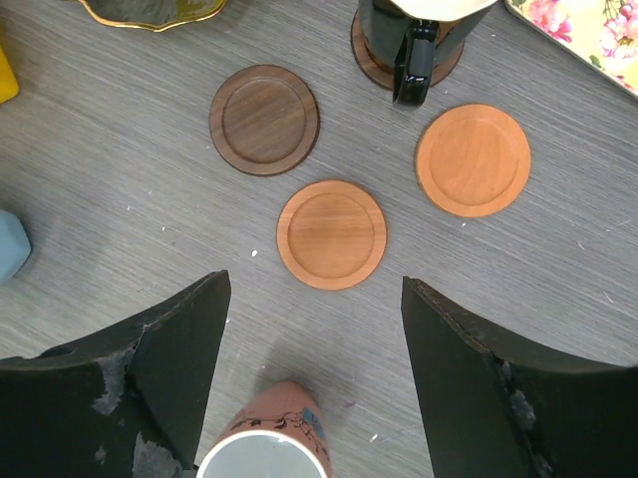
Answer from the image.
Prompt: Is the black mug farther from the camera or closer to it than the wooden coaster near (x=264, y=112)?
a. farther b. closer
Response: b

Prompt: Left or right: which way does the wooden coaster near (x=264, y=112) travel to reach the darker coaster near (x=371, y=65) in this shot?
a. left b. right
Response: b

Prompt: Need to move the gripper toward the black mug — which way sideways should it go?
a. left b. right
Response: b

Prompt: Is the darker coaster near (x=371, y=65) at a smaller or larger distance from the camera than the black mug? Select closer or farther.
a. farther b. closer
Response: a

